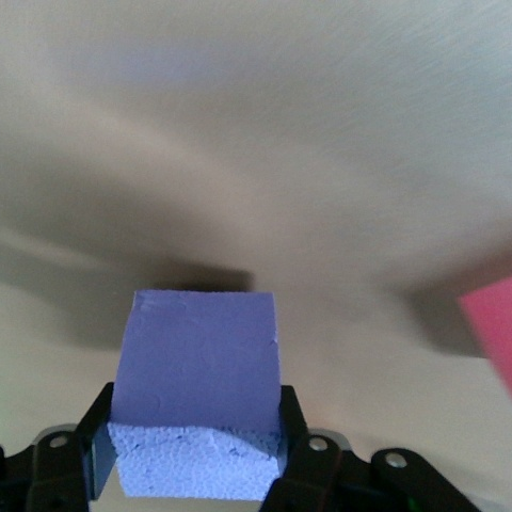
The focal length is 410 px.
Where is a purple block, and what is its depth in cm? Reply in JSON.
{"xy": [198, 357], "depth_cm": 14.8}
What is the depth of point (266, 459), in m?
0.138
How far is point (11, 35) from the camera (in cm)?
12.4
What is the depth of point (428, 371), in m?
0.237
